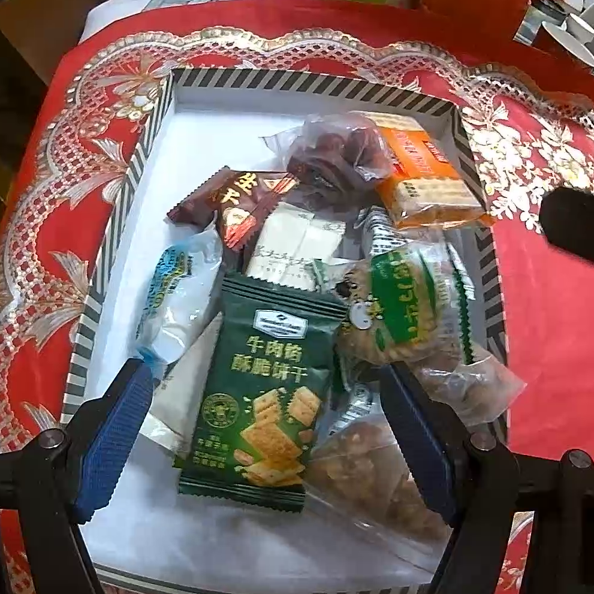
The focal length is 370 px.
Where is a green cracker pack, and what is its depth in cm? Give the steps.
Pixel: (271, 370)
Edges: (206, 382), (321, 408)
Span in pixels = sqrt((321 - 206)^2 + (408 - 382)^2) = 118 px
Real span: about 4.8 cm
Distance = focal length * real span / span in pixels = 370 * 4.8 / 118 = 15.1 cm
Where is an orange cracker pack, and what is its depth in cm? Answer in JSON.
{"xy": [424, 191], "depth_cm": 19.3}
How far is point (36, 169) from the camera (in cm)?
25.2
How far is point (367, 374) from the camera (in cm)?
17.5
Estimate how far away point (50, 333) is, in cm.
20.4
